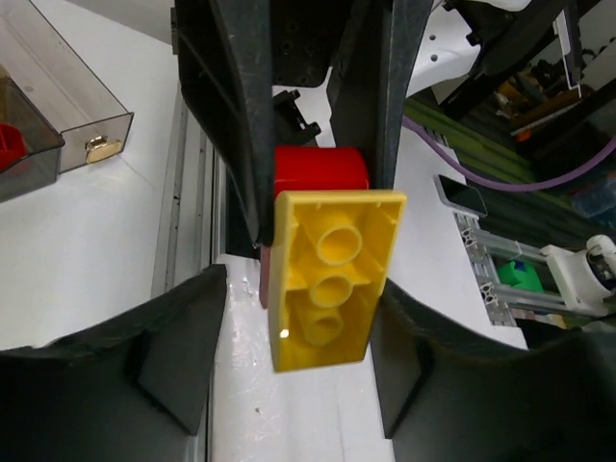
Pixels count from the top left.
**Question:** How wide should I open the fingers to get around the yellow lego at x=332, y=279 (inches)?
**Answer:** It measures about 1.3 in.

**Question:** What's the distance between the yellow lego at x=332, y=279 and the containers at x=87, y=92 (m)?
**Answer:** Somewhere around 0.444 m.

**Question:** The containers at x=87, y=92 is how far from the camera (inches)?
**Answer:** Approximately 16.7 in.

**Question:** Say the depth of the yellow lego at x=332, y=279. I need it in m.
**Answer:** It's about 0.105 m away.

